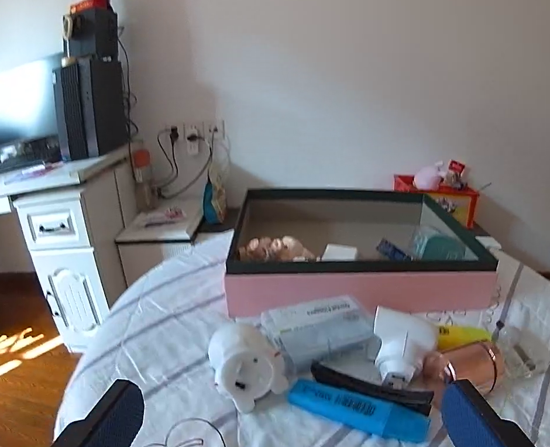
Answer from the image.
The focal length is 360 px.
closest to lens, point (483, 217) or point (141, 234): point (141, 234)
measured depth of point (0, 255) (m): 1.69
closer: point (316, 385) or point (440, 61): point (316, 385)
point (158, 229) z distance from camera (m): 1.25
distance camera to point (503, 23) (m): 1.22
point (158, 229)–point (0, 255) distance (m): 1.30
